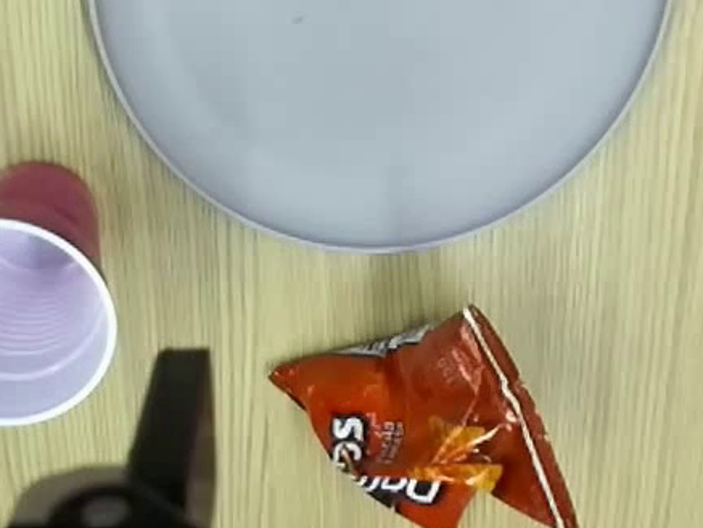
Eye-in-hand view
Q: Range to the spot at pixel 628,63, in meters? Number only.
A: 0.563
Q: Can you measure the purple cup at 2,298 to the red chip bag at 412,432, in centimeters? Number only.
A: 20.7
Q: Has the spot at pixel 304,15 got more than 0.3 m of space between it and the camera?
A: yes
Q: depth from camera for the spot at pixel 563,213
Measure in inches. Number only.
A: 23.5
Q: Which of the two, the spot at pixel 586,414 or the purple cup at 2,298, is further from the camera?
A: spot at pixel 586,414
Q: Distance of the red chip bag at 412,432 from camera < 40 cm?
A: no
